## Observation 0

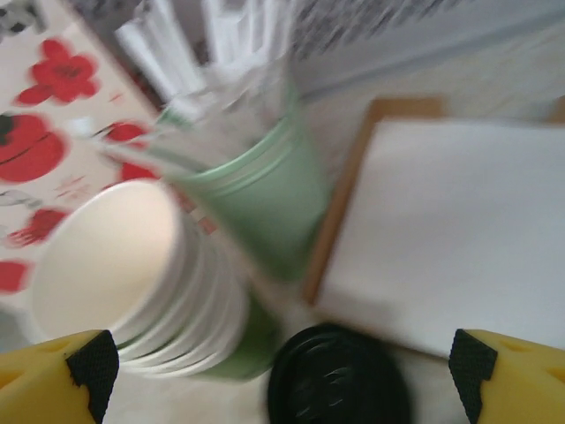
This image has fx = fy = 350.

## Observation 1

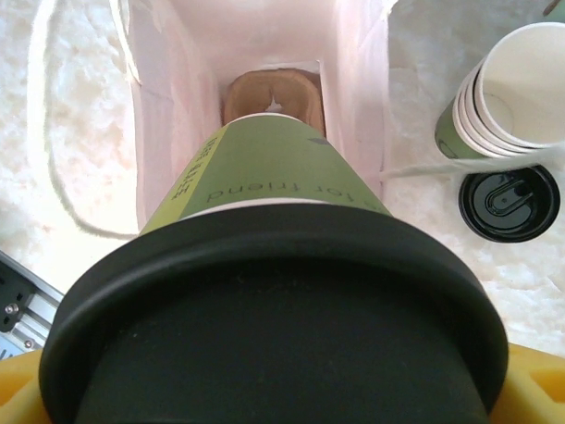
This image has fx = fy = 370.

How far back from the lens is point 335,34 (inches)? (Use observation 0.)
Depth: 16.5 inches.
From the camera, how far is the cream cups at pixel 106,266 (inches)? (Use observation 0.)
Its depth is about 8.3 inches.
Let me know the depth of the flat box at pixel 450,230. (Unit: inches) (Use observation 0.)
The flat box at pixel 450,230 sits about 10.4 inches away.
